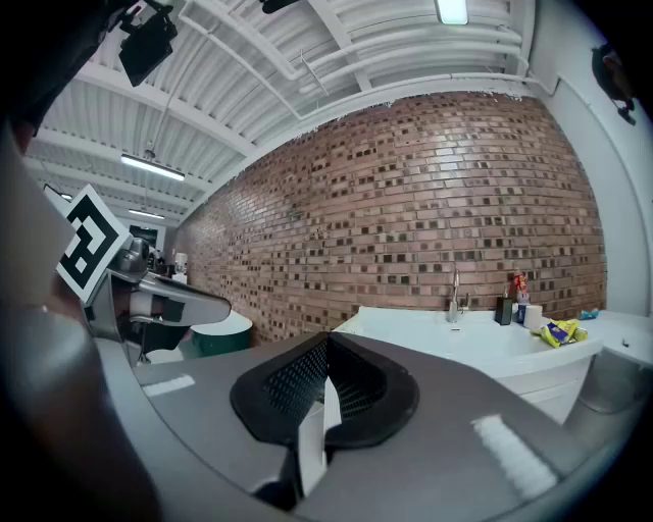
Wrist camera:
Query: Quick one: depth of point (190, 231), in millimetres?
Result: 3179mm
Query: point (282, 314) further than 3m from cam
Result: No
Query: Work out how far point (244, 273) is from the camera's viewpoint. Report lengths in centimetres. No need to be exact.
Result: 155cm
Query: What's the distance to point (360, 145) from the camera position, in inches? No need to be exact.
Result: 40in
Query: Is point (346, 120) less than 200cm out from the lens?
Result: Yes
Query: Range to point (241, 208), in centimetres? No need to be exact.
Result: 177cm
